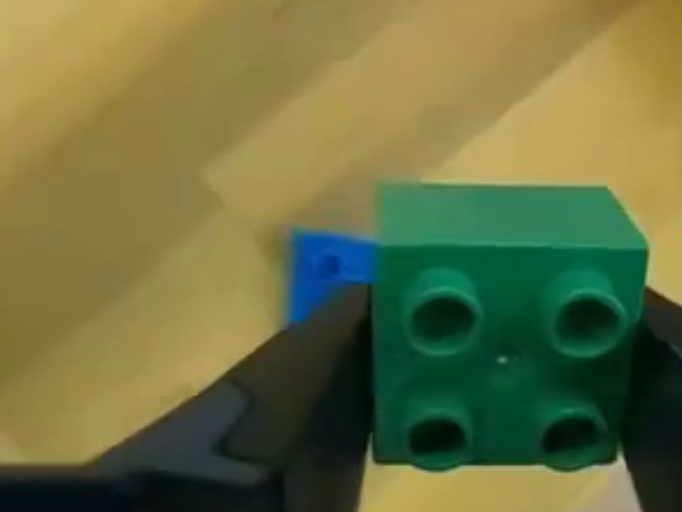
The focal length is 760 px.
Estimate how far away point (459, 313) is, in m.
0.089
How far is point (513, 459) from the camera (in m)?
0.095
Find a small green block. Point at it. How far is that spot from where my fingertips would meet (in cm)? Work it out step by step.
Where the fingertips would meet: pixel (495, 320), depth ≈ 11.0 cm
Small green block: pixel (510, 264), depth ≈ 8.8 cm
Forward = object depth - fingertip depth = 8.8 - 11.0 = -2.2 cm
Right of the fingertips ≈ 0.0 cm
Down from the fingertips ≈ -1.0 cm
Total distance = sqrt(forward^2 + right^2 + down^2) = sqrt((-2.2)^2 + 0.0^2 + (-1.0)^2) = 2.4 cm
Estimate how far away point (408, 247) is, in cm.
8.6
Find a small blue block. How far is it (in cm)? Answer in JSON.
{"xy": [331, 254], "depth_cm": 20.5}
